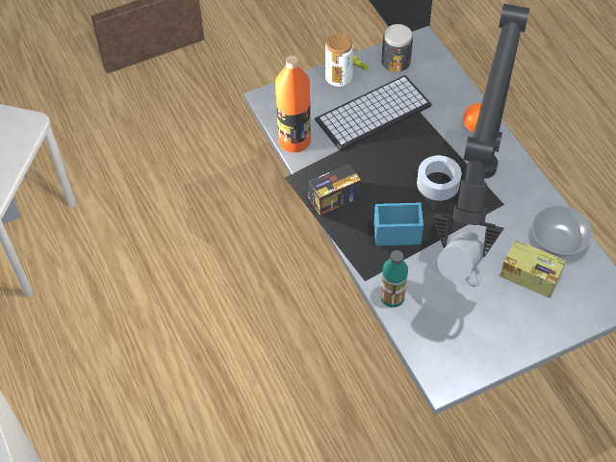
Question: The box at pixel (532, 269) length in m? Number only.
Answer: 0.13

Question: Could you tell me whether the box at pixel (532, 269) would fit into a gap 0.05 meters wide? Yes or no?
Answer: No.

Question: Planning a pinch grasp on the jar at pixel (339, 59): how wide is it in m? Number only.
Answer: 0.07

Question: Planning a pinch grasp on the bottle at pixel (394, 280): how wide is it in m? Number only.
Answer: 0.06

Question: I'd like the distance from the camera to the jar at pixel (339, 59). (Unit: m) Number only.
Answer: 2.86

